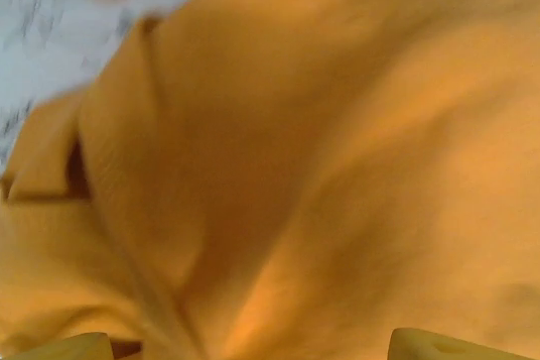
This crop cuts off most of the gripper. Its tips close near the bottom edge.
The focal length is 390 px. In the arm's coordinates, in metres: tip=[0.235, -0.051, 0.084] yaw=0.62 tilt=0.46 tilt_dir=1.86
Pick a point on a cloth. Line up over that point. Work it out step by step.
Cloth: at (307, 165)
Going straight down, the gripper lands at: (231, 302)
Gap right in the picture ≈ 0.028 m
Gap up in the picture ≈ 0.046 m
Picture right, in the arm's axes = (cos(yaw), sin(yaw)) = (cos(0.62), sin(0.62)) = (0.814, 0.581)
Picture up, in the arm's axes = (-sin(yaw), cos(yaw)) = (-0.581, 0.814)
Move = gap right · picture right + gap up · picture up = 0.028 · (0.814, 0.581) + 0.046 · (-0.581, 0.814) = (-0.004, 0.054) m
Goal = tip + move = (0.235, -0.051) + (-0.004, 0.054) = (0.231, 0.003) m
Length of the move = √((-0.004)² + 0.054²) = 0.054 m
Lined up already (within 0.02 m)? 0.054 ≥ 0.02, so no
